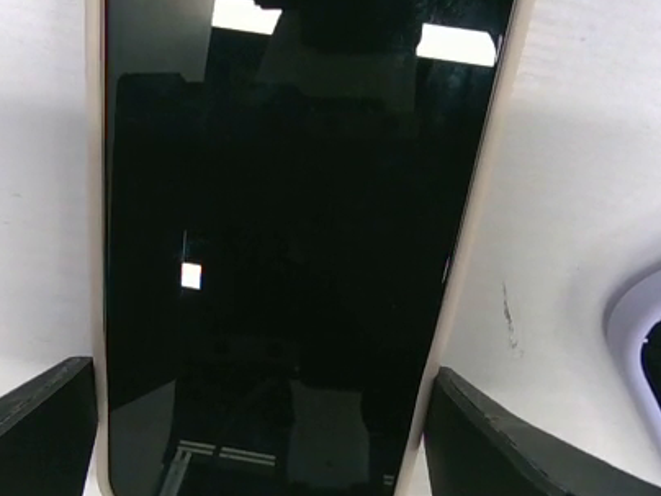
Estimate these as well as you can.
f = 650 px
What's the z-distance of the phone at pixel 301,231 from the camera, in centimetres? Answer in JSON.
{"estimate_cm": 12.4}
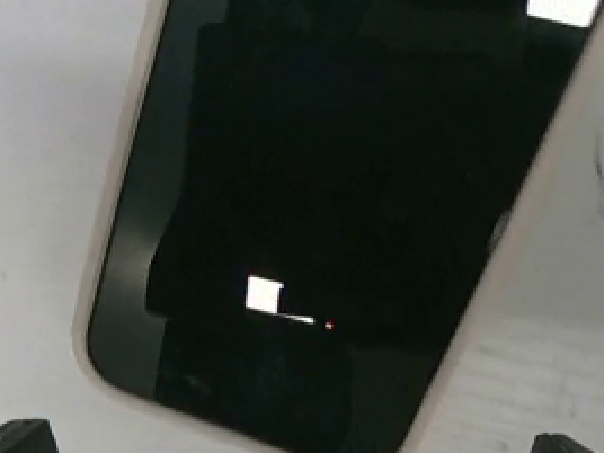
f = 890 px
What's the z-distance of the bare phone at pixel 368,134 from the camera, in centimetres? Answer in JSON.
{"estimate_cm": 16.8}
